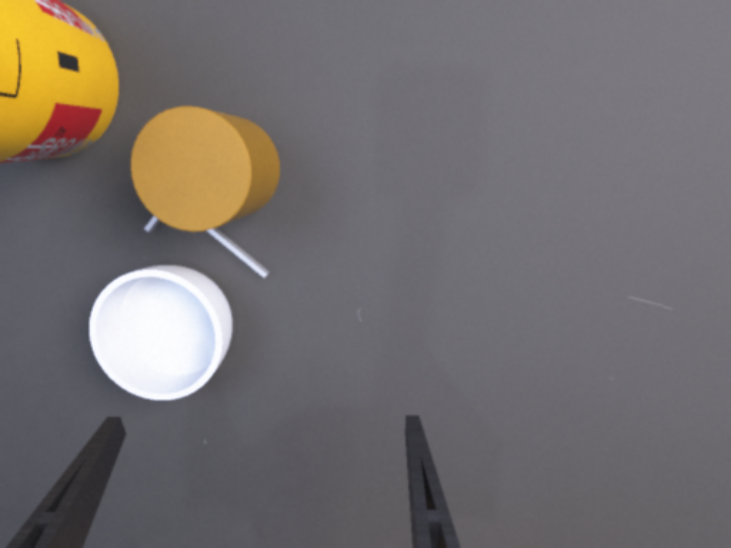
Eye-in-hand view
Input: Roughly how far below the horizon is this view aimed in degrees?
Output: 78 degrees
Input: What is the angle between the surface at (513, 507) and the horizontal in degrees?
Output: 0 degrees
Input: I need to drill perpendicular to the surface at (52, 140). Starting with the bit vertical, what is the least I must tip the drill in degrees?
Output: 87 degrees
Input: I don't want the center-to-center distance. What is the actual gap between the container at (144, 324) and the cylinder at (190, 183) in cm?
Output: 1.9 centimeters
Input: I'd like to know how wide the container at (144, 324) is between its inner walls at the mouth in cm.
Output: 4.0 centimeters
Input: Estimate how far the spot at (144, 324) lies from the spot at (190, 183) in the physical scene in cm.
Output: 6.8 centimeters
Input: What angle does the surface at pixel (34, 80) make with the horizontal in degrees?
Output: 88 degrees
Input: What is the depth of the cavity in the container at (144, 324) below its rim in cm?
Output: 1.4 centimeters
